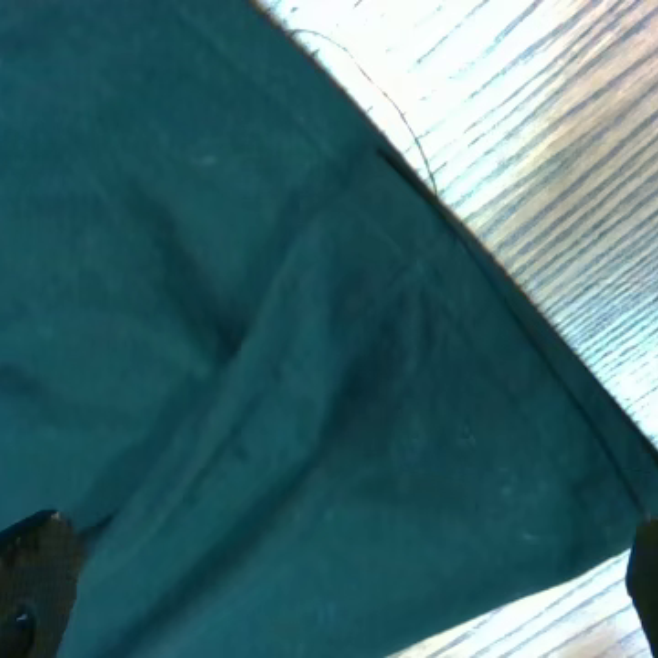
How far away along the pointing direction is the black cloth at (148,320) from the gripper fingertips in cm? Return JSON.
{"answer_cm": 13.5}

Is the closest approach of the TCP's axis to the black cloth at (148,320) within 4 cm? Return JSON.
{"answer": false}

